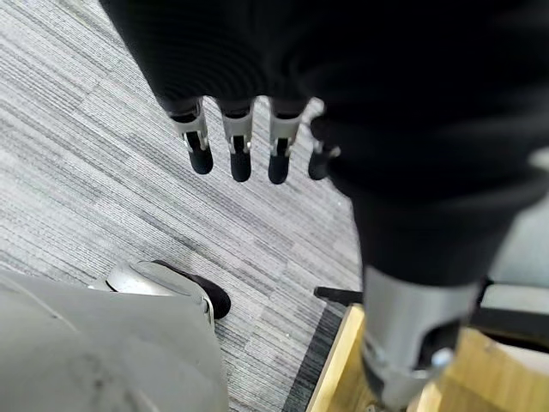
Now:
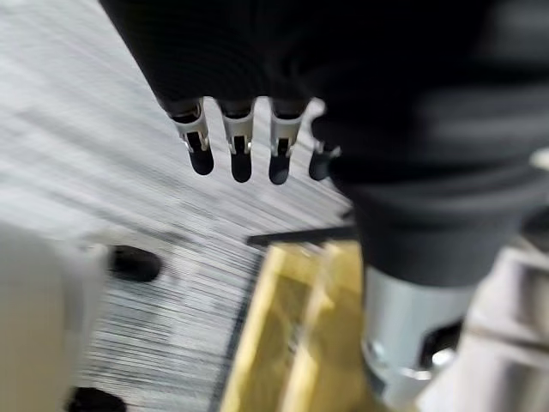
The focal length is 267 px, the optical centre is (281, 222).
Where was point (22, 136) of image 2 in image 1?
[131, 158]
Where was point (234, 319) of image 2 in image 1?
[291, 379]
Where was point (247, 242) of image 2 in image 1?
[316, 293]
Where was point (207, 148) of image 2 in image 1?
on the gripper
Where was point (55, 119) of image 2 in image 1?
[162, 147]
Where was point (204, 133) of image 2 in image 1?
on the gripper
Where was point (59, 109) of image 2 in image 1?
[167, 138]
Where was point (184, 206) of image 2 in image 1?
[259, 244]
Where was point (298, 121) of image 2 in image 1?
on the gripper
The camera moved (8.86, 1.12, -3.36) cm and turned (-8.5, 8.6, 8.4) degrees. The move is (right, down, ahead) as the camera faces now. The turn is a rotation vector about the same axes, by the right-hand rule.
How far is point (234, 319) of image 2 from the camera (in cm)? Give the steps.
Same point in image 1: (291, 379)
Lens distortion: small
Corrected for the turn = (291, 379) rotated by (8.5, -8.6, -8.4) degrees = (270, 330)
Shift in x = 270 - 234 = 36 px
Pixels from centre = 270 - 281 = -11 px
Depth = (focal length · move right - pixels from centre · move ahead) / shift = (267 · 8.86 - (-11) · (-3.36)) / 36 = (2365.62 - 36.96) / 36 = 2328.66 / 36 = 64.7 cm
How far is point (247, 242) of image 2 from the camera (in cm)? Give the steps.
Same point in image 1: (316, 293)
Lens distortion: small
Corrected for the turn = (316, 293) rotated by (8.5, -8.6, -8.4) degrees = (282, 249)
Shift in x = 282 - 247 = 35 px
Pixels from centre = 282 - 281 = 1 px
Depth = (focal length · move right - pixels from centre · move ahead) / shift = (267 · 8.86 - 1 · (-3.36)) / 35 = (2365.62 - (-3.36)) / 35 = 2368.98 / 35 = 67.7 cm
